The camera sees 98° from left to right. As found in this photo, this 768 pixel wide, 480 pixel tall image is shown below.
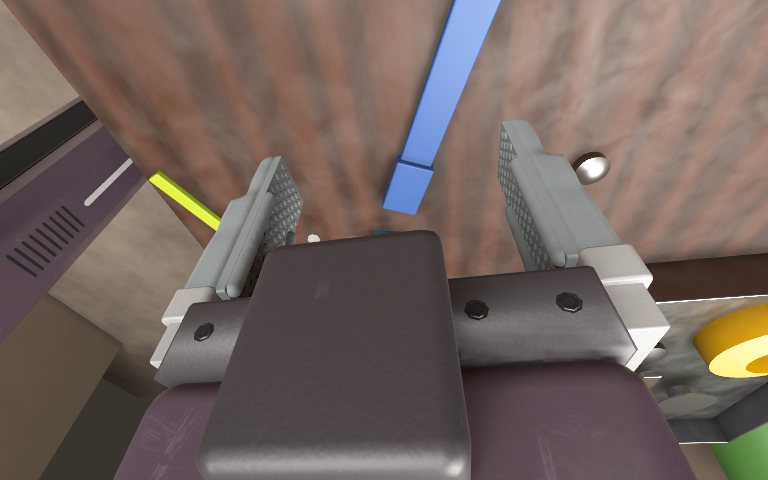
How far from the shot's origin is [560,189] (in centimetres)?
10.2

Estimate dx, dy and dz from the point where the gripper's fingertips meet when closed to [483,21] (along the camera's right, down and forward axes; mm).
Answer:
(69, -125, 90)

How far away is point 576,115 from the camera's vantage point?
301mm

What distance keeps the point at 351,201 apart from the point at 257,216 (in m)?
0.26

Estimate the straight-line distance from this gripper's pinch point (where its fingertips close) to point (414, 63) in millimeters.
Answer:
164

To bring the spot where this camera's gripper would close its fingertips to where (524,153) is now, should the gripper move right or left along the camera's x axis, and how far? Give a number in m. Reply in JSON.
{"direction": "right", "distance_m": 0.046}

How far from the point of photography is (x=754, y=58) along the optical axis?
0.27m

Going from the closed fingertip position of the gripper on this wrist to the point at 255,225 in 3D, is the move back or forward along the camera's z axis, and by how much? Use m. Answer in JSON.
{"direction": "back", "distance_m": 0.035}

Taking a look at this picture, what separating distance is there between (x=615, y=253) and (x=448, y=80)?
23.5 cm

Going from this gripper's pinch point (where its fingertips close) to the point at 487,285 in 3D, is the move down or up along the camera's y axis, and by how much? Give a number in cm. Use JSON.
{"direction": "down", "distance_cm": 4.4}

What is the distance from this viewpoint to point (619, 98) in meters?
0.29

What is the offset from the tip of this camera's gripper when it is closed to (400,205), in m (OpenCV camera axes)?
(0.014, -0.003, 0.205)

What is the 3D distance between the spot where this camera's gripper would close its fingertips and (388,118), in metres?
0.17

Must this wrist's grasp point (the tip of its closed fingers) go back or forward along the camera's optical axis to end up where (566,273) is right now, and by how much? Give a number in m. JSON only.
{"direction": "back", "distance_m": 0.084}

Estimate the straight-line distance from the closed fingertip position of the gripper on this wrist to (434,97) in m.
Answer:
0.16

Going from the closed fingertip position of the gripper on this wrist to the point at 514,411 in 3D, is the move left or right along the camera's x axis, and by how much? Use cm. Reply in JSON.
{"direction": "right", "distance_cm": 1.7}

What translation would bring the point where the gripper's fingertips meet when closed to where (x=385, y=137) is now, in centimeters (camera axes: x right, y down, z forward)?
(-0.2, -6.4, 16.7)

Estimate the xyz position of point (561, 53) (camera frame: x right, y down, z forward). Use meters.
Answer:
(0.141, -0.148, 0.266)

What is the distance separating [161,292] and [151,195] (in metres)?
0.71

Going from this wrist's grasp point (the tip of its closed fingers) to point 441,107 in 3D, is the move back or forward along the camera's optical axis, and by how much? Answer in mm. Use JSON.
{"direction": "forward", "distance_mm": 136}
